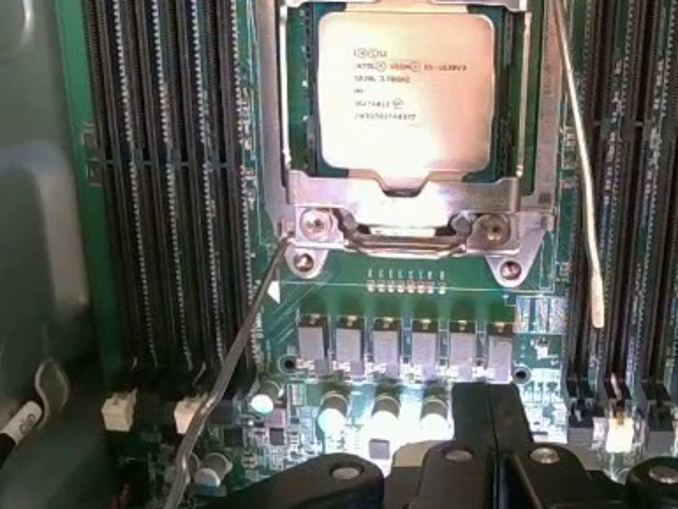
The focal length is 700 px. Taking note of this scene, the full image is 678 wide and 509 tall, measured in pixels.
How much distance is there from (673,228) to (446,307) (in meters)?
0.063

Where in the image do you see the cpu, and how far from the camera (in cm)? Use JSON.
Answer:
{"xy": [405, 94], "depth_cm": 16.4}

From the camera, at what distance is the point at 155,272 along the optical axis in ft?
0.655

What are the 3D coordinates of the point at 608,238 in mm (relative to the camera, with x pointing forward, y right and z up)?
(171, 69, 4)

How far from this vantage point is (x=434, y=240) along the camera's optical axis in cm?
17.9

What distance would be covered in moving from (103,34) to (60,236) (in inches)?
2.27

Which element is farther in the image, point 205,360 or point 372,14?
point 205,360

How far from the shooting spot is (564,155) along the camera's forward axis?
0.549 feet

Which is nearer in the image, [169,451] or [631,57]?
[631,57]

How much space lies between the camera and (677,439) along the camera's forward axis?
0.579 ft

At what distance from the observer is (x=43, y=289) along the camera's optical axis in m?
0.198

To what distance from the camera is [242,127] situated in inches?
7.22

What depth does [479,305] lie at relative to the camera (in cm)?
18.7

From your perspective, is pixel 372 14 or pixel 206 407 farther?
pixel 206 407

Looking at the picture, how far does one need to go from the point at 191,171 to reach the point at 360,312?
59 millimetres

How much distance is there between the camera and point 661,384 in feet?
0.590

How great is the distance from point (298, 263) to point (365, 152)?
1.56 inches

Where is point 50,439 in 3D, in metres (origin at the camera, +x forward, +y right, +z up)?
(0.200, -0.077, -0.049)
